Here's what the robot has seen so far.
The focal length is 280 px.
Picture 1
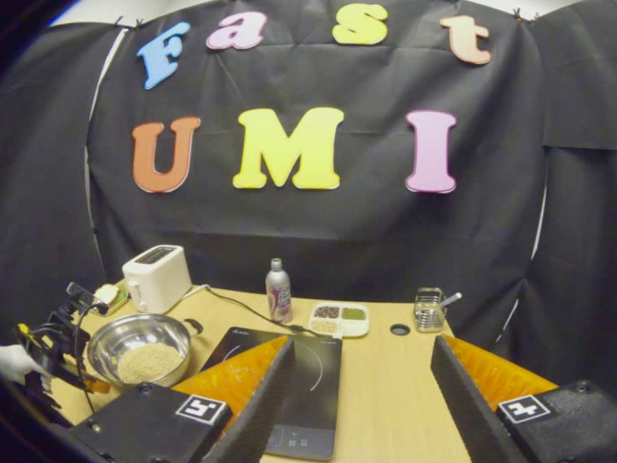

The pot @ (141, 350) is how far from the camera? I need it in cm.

51.1 cm.

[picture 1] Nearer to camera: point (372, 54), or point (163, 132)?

Point (372, 54).

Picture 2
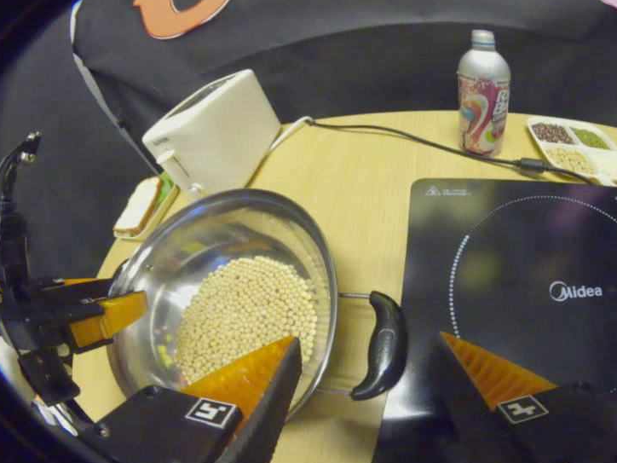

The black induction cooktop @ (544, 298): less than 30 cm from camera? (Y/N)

Y.

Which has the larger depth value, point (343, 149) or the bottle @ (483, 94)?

Point (343, 149).

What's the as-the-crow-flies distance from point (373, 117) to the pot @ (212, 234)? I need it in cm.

36.7 cm.

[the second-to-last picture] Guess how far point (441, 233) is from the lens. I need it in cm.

79.9 cm.

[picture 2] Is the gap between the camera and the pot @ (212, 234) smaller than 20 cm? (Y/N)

N.

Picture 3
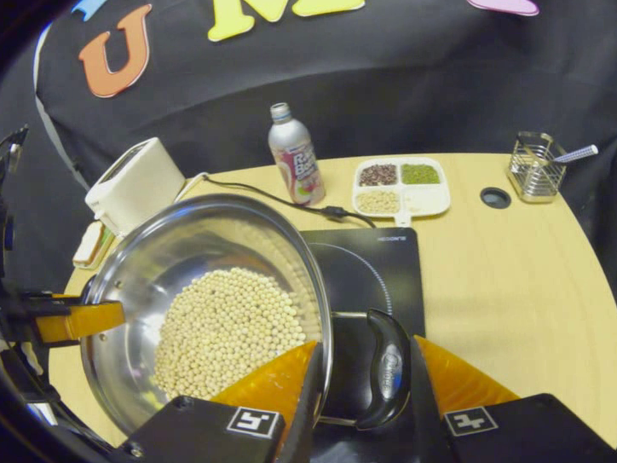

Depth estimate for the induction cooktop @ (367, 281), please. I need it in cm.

27.9 cm.

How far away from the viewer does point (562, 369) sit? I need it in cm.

16.4 cm.

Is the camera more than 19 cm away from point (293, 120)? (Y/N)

Y.

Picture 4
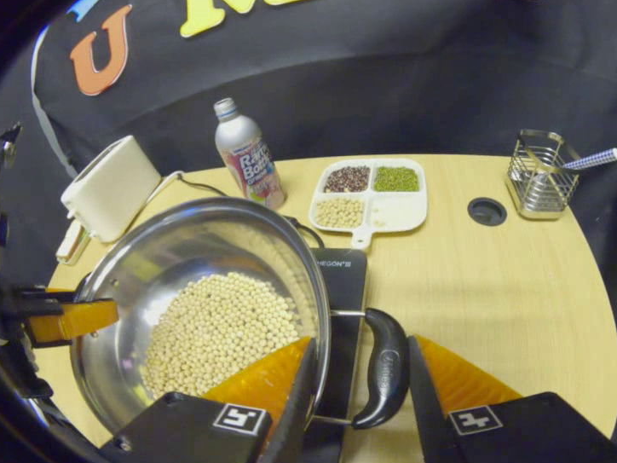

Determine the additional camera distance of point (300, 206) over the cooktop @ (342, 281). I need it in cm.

16.6 cm.

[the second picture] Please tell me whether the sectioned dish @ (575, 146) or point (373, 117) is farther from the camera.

Point (373, 117).

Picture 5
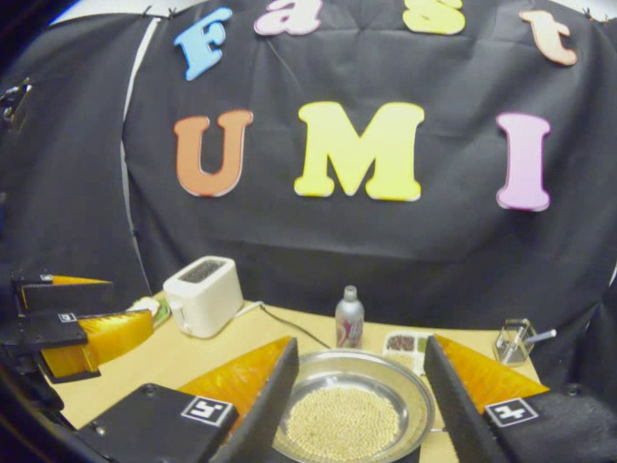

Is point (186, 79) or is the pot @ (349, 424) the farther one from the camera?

Point (186, 79).

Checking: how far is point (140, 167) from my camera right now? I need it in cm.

96.9 cm.

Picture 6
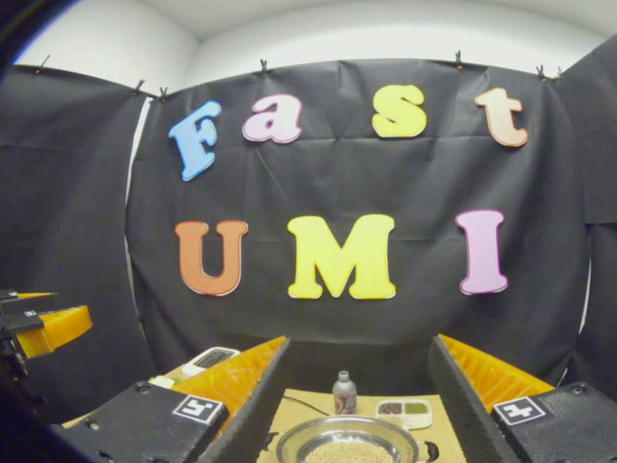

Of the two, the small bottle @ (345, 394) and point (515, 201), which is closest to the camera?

The small bottle @ (345, 394).

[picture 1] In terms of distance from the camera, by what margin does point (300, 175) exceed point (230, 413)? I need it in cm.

79.3 cm.

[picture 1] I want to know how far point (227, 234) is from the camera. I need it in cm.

94.2 cm.

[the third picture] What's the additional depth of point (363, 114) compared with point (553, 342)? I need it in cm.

36.4 cm.

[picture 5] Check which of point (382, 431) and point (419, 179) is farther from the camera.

Point (419, 179).

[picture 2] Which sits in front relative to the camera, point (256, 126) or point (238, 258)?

Point (238, 258).

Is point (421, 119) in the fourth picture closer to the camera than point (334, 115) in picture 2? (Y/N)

Y.

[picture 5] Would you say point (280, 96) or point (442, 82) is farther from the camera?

Point (280, 96).

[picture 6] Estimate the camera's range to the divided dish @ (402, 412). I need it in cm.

58.3 cm.

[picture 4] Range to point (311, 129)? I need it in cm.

54.5 cm.

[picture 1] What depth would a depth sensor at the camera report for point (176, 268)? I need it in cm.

80.3 cm.

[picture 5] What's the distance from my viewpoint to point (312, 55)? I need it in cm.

69.1 cm.

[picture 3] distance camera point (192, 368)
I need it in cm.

21.0 cm.

